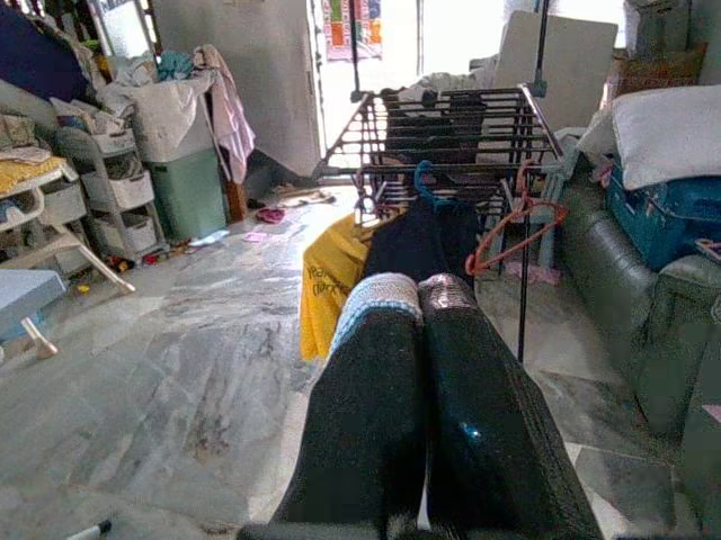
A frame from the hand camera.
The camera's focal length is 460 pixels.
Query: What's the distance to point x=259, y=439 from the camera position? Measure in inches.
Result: About 54.7 in
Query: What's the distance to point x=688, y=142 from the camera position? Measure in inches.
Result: About 44.9 in
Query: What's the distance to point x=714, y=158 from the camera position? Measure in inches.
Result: About 43.9 in
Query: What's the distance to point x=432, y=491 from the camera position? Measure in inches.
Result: About 2.6 in
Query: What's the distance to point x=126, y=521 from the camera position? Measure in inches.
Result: About 47.1 in
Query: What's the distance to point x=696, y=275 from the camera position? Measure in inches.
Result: About 41.7 in
